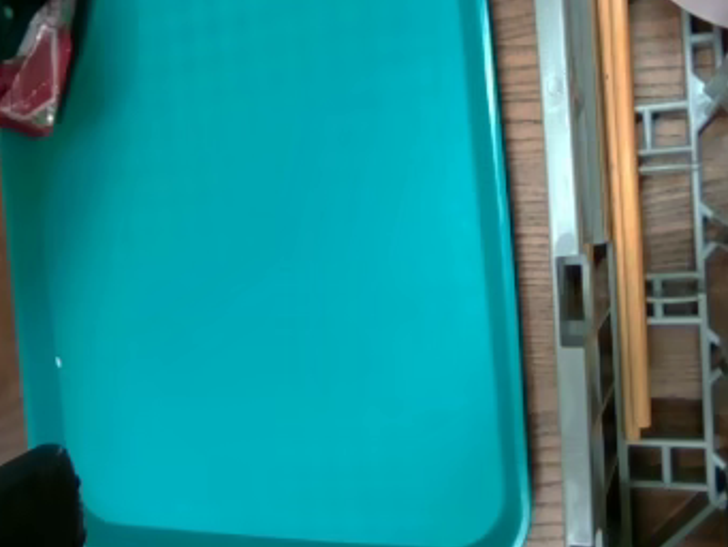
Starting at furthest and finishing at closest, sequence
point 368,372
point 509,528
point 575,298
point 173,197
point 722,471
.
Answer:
point 173,197
point 368,372
point 509,528
point 722,471
point 575,298

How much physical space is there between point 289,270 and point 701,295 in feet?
0.659

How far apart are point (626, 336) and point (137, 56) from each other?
301 millimetres

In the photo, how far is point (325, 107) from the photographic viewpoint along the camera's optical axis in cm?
35.2

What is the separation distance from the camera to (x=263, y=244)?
375 millimetres

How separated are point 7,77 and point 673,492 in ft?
1.342

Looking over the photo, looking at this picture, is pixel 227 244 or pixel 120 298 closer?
pixel 227 244

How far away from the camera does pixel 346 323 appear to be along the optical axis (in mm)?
361

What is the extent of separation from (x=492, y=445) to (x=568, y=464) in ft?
0.374

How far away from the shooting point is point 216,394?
0.397 m

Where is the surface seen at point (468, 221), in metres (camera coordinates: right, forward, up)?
(0.050, 0.329, 0.025)

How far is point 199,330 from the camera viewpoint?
39.7 cm

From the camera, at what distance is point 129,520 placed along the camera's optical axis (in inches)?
16.97

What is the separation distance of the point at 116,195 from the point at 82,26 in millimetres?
101

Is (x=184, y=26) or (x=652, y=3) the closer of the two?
(x=652, y=3)

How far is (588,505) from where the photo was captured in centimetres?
22.4

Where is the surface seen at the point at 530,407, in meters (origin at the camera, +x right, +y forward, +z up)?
(0.079, 0.327, -0.063)

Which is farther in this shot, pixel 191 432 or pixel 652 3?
pixel 191 432

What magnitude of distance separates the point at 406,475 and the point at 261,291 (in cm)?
12.2

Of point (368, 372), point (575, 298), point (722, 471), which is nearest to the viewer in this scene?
point (575, 298)

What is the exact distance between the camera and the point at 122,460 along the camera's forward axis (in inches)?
16.85

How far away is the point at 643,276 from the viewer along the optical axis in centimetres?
29.3

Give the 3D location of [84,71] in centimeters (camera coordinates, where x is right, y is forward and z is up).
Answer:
(-16.4, 41.0, 11.9)
